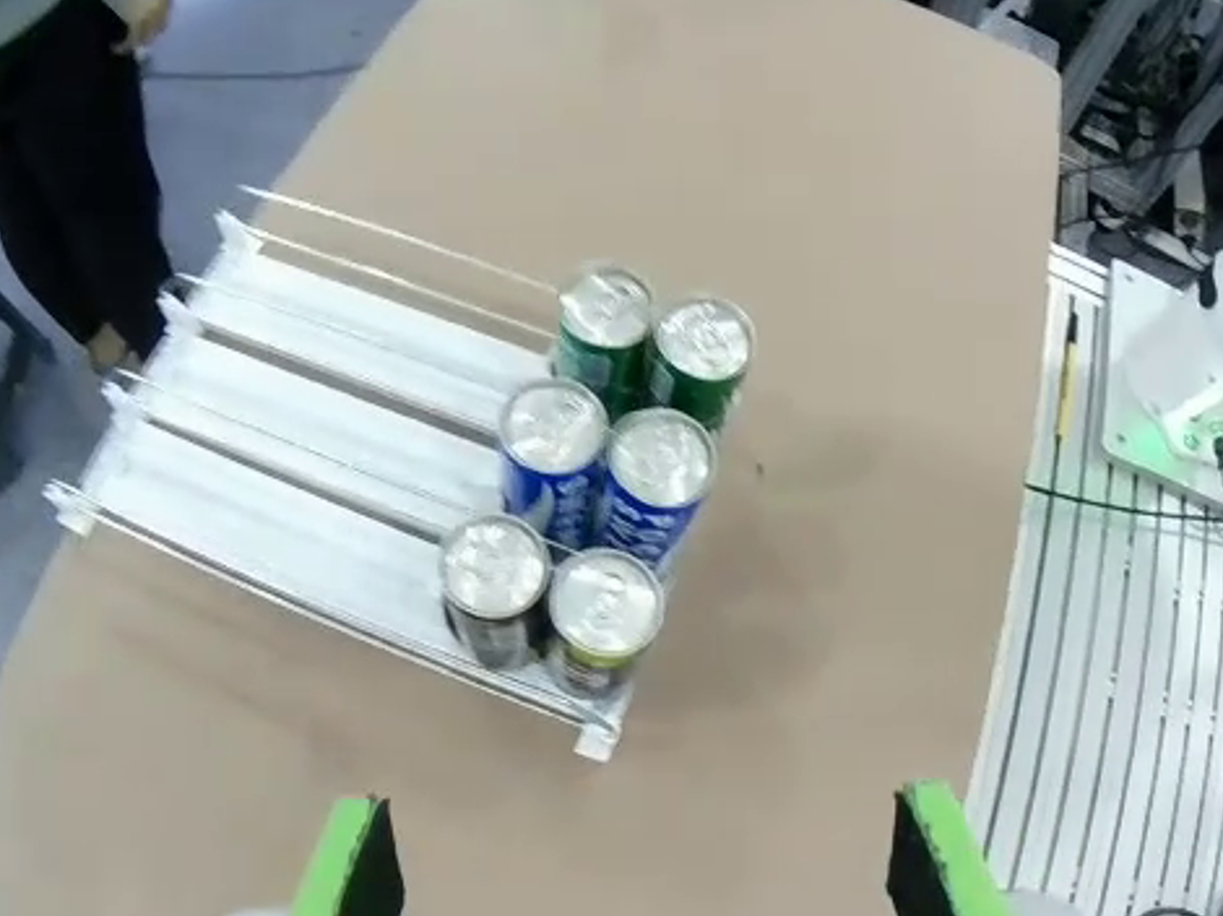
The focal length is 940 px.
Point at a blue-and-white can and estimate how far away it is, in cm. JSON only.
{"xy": [552, 428], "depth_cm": 44.6}
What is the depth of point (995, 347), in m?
0.679
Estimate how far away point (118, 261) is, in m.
1.113
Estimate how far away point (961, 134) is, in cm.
76.7
